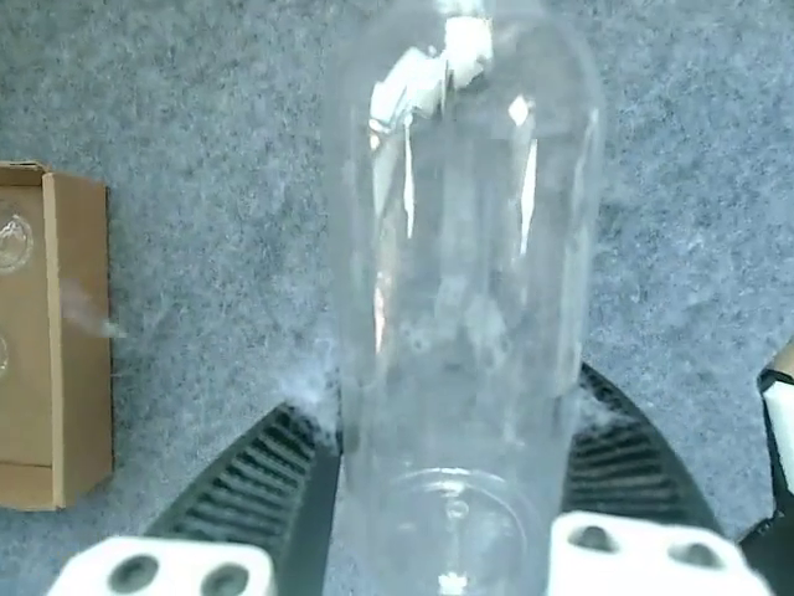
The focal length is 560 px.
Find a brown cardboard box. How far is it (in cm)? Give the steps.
Location: (68, 334)
Edge pixels: (56, 173), (56, 508)
Size in the image = 508 - 173 = 335 px
Real size ≈ 16.2 cm
Distance from the camera = focal length * real size / size in the image = 560 * 16.2 / 335 = 27.1 cm
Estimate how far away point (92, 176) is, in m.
0.292
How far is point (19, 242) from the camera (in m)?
0.299
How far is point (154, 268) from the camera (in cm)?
29.1
